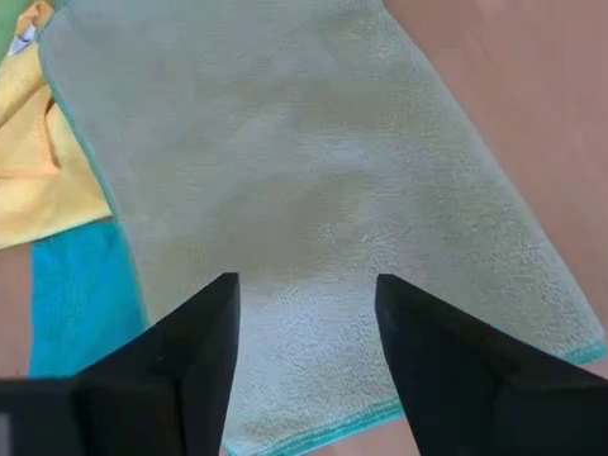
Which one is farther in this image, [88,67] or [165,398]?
[88,67]

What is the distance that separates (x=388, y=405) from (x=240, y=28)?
0.23 m

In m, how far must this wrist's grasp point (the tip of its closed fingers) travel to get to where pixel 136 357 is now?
0.06

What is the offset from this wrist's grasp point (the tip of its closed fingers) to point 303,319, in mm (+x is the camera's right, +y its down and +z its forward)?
(-4, 31, 112)

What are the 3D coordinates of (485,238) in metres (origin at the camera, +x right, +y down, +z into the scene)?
(0.085, 0.005, 0.198)

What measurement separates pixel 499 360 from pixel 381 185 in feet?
0.52

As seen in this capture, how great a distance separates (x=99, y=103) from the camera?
27.4cm

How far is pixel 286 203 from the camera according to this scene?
0.24 m

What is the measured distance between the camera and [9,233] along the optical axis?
1.021 ft

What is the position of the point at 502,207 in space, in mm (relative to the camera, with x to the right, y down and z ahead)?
(91, -10, 196)

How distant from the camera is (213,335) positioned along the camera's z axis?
7.9 cm

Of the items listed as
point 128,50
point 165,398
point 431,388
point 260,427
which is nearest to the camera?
point 165,398

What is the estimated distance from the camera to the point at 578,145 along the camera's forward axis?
18.5 centimetres

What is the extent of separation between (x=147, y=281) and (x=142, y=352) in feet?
0.72

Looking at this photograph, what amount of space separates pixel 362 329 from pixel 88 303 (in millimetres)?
206

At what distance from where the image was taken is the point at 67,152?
0.966 feet

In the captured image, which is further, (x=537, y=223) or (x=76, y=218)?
(x=76, y=218)

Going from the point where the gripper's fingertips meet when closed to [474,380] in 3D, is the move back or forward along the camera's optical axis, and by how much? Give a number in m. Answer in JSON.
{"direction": "back", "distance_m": 0.042}

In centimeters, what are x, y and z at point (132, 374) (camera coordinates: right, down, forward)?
(-2.5, 2.1, 5.8)

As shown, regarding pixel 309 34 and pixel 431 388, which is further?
pixel 309 34

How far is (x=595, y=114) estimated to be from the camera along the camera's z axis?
0.599 ft

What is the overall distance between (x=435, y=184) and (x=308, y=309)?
0.09 meters

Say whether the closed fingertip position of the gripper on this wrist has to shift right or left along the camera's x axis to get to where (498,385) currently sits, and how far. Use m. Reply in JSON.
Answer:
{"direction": "right", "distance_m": 0.025}

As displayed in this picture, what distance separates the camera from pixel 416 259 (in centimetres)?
20.9

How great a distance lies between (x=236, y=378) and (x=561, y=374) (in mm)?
196

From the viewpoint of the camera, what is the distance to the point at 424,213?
0.21 m

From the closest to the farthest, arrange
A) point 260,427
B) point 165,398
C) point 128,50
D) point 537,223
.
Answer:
point 165,398 < point 537,223 < point 260,427 < point 128,50
